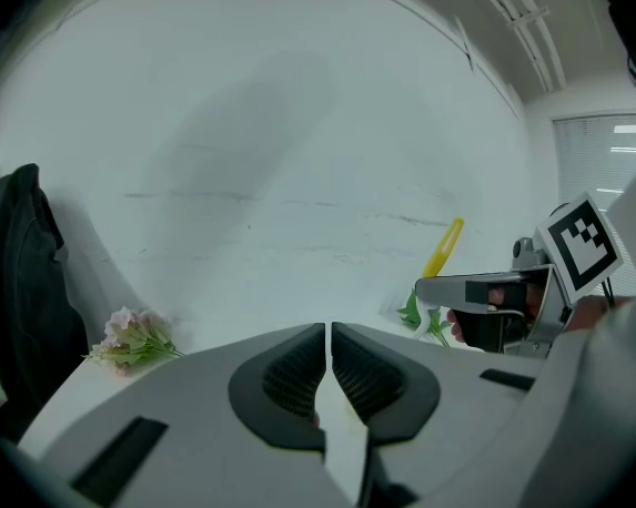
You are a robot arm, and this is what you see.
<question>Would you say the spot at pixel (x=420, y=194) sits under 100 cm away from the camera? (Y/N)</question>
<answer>Y</answer>
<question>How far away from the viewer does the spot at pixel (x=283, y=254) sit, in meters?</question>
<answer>About 0.409 m</answer>
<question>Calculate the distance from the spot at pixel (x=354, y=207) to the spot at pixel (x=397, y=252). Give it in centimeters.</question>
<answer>About 20.6 cm</answer>
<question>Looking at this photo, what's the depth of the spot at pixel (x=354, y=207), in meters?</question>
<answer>About 0.424 m</answer>
